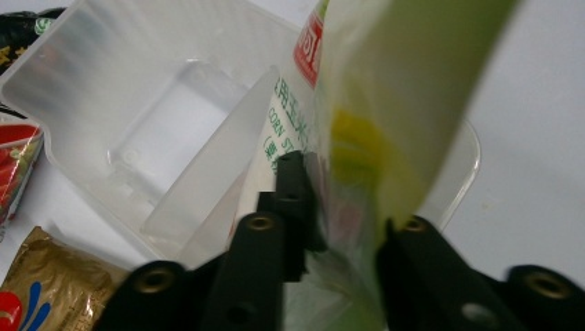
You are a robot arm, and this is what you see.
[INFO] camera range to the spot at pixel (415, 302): 0.058 m
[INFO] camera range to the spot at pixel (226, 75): 0.255 m
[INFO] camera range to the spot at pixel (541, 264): 0.190 m
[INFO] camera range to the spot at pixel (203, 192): 0.177 m
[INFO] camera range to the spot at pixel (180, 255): 0.159 m
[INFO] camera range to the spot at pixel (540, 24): 0.236 m
